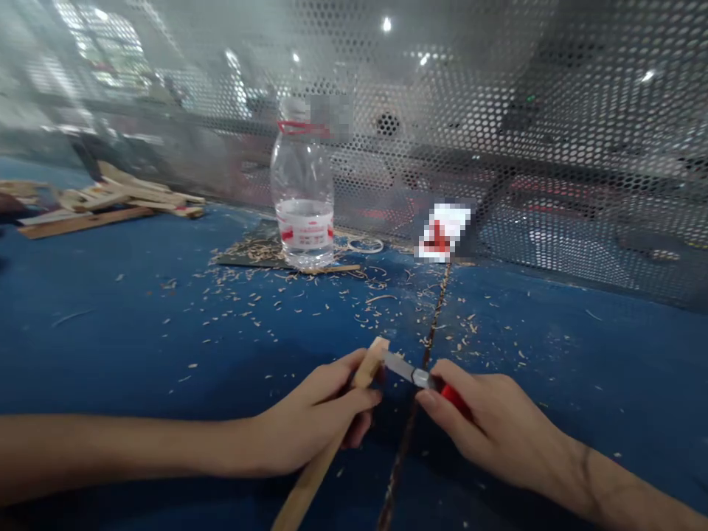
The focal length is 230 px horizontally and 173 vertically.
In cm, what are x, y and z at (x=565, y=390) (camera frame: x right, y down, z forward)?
(26.9, 21.1, 26.2)

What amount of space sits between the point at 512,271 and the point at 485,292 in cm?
14.2

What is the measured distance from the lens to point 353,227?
62.5 centimetres

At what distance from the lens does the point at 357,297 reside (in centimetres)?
39.0

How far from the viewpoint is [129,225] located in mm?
612

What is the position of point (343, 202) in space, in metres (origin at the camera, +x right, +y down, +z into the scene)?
(-0.032, -0.285, 0.795)

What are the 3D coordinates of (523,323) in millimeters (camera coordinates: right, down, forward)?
(284, 129, 353)

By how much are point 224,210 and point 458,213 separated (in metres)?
0.64

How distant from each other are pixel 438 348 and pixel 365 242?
0.35 m

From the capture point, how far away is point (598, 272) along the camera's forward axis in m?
0.52

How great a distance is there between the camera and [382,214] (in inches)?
28.15

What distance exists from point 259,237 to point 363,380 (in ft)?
1.58

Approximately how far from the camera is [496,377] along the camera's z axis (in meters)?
0.19

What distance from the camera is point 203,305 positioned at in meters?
0.38

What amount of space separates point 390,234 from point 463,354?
16.15 inches

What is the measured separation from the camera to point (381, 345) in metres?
0.22

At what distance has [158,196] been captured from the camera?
714mm

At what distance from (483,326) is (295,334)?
11.23 inches
